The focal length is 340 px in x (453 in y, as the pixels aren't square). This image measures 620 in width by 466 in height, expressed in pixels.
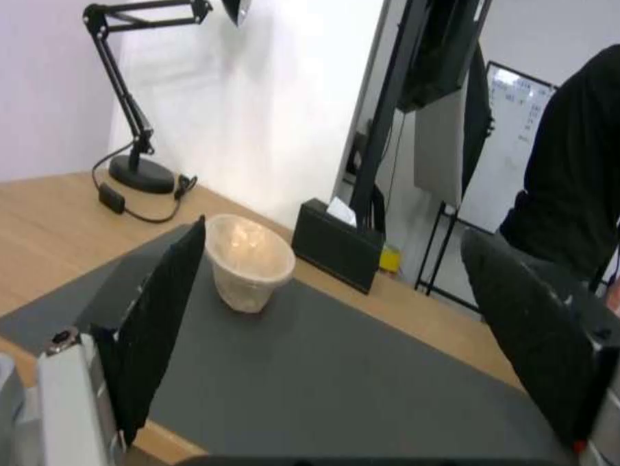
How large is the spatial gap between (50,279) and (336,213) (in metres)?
0.565

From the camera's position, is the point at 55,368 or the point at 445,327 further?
the point at 445,327

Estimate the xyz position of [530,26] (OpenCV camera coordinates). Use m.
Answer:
(1.694, -1.187, 2.578)

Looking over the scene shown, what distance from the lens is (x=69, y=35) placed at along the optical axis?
883mm

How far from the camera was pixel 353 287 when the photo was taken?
757mm

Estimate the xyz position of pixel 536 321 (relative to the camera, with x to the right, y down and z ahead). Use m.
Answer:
(0.061, 0.018, 0.090)

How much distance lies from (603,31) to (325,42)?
2759mm

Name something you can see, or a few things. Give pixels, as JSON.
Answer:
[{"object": "bowl", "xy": [249, 270]}]

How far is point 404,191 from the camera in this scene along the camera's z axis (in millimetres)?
3079

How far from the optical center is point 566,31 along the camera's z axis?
252.7 centimetres

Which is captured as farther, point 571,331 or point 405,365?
point 405,365

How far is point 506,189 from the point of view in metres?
2.596

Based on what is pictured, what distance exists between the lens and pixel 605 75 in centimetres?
115.8

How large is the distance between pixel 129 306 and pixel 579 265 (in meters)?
1.454

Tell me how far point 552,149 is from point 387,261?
71.7 cm

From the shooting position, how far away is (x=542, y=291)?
0.289ft

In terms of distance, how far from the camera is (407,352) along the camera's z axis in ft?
1.967

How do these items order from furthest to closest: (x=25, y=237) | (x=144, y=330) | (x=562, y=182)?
(x=562, y=182)
(x=25, y=237)
(x=144, y=330)
